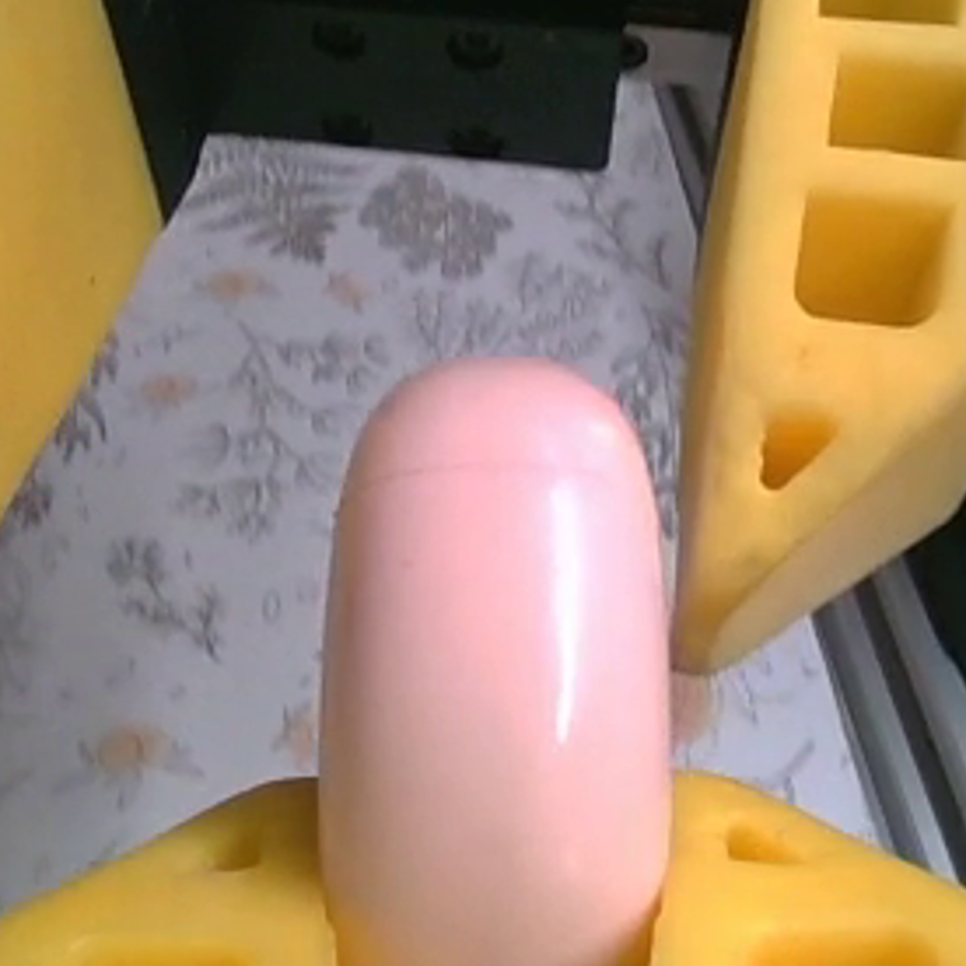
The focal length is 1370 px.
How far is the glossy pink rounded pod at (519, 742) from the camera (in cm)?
7.4
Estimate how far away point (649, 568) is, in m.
0.079
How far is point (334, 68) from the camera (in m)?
0.159
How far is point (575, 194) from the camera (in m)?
0.547
